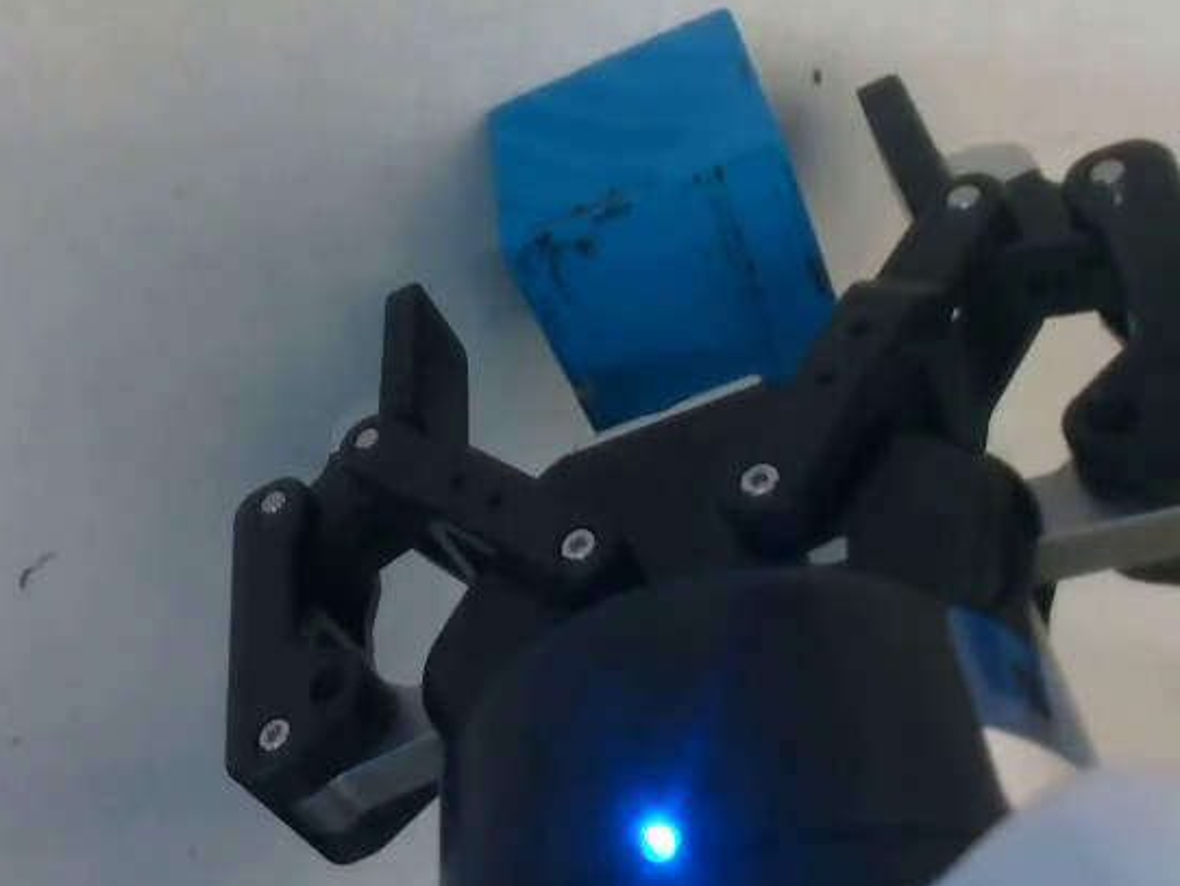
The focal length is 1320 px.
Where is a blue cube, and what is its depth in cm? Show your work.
Position in the image: (649, 212)
Endpoints: (518, 289), (793, 173)
Size in pixels = √((793 − 518)² + (289 − 173)²) = 298 px
Physical size ≈ 4.8 cm
Distance = focal length × physical size / size in pixels = 1320 × 4.8 / 298 = 21.3 cm
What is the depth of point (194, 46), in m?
0.248
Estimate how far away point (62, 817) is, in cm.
39.5
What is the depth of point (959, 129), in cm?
26.6
